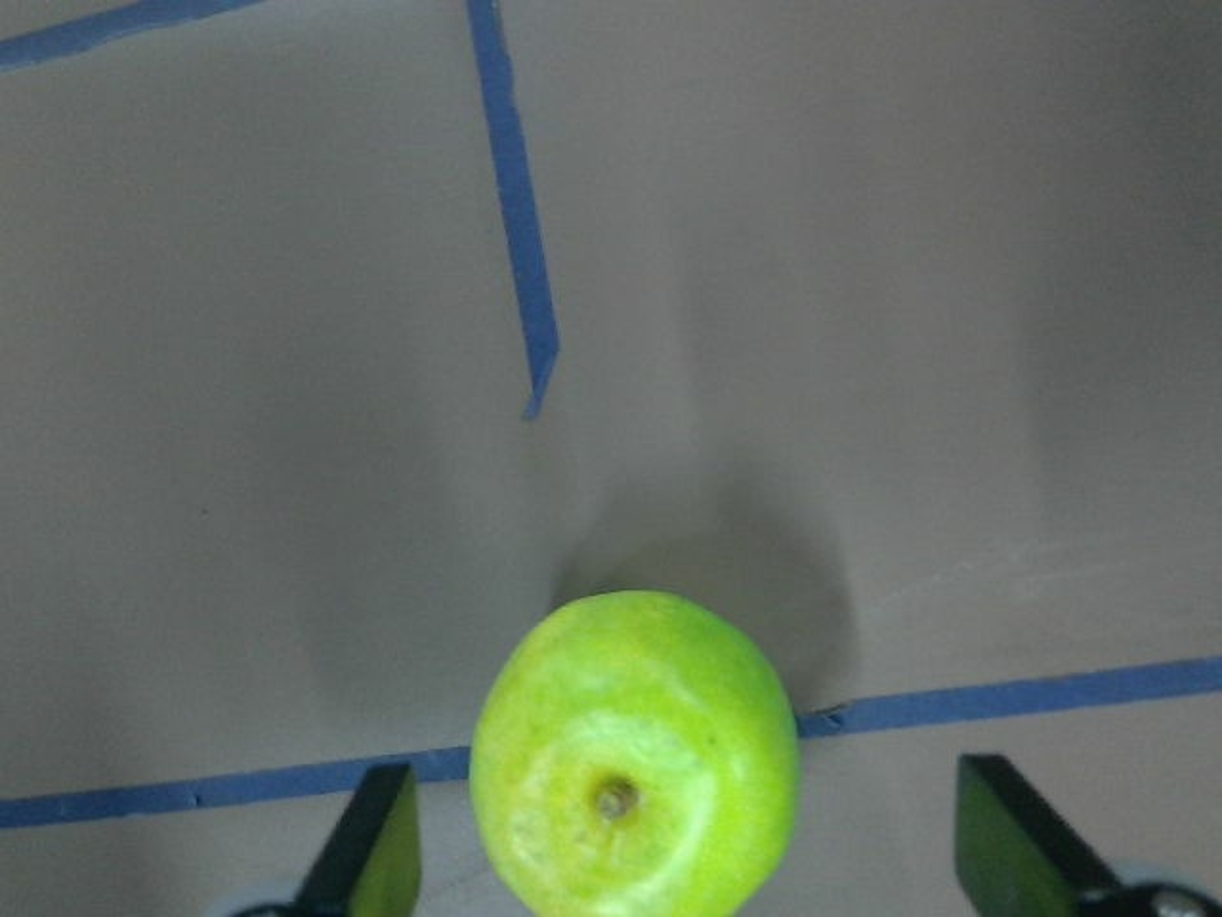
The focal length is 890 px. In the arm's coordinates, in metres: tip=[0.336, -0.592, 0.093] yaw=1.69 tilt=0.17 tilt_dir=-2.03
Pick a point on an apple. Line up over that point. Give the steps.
Apple: pixel (634, 749)
Where the gripper would land: (691, 721)
Gap right in the picture ≈ -0.013 m
Gap up in the picture ≈ -0.007 m
Picture right, in the arm's axes = (cos(yaw), sin(yaw)) = (cos(1.69), sin(1.69)) = (-0.119, 0.993)
Picture up, in the arm's axes = (-sin(yaw), cos(yaw)) = (-0.993, -0.119)
Move = gap right × picture right + gap up × picture up = -0.013 × (-0.119, 0.993) + (-0.007) × (-0.993, -0.119) = (0.008, -0.012) m
New position = tip + move = (0.336, -0.592) + (0.008, -0.012) = (0.344, -0.604) m
Distance to move = √(0.008² + (-0.012)²) = 0.014 m
Already lined up (within 0.02 m)? 0.014 < 0.02, so yes
